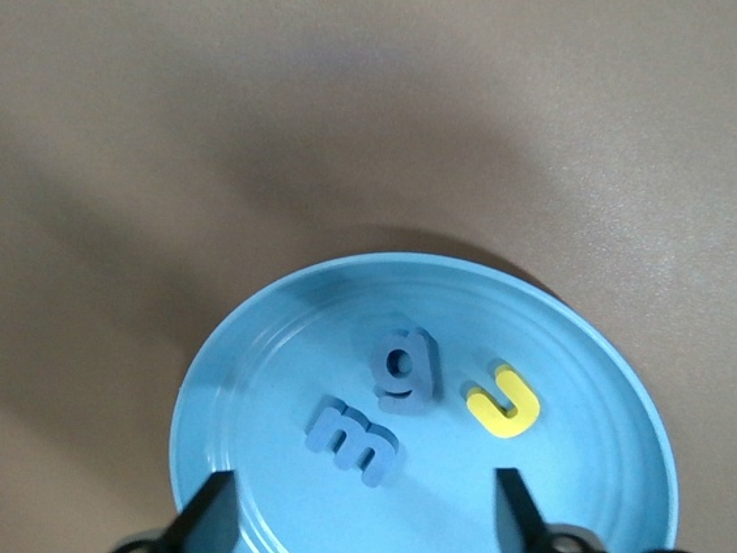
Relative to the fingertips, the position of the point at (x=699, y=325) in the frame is higher.
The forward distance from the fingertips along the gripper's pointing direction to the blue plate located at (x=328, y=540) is 57 mm.
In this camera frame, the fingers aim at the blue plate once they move down.
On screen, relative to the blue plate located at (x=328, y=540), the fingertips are higher.
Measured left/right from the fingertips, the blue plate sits 21 mm left.
